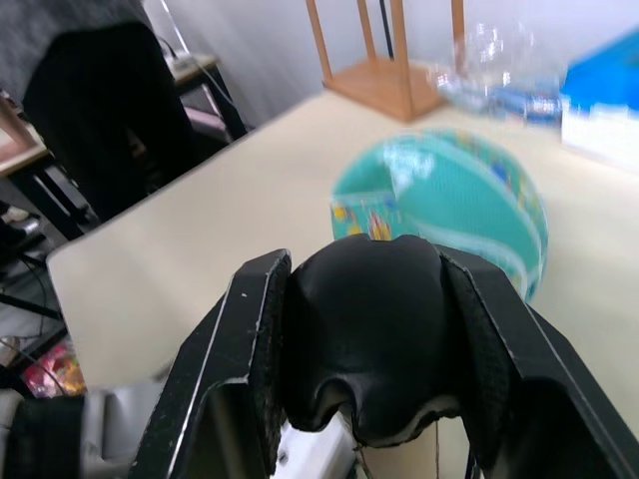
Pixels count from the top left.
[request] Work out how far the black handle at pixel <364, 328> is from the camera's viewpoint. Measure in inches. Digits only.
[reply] 2.7
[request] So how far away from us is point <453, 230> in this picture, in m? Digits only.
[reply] 0.283
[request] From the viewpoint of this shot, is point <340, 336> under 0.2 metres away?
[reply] Yes.
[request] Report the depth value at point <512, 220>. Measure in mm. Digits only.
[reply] 262
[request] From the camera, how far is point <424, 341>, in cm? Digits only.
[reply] 6.7
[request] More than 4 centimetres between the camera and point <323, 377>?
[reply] Yes.
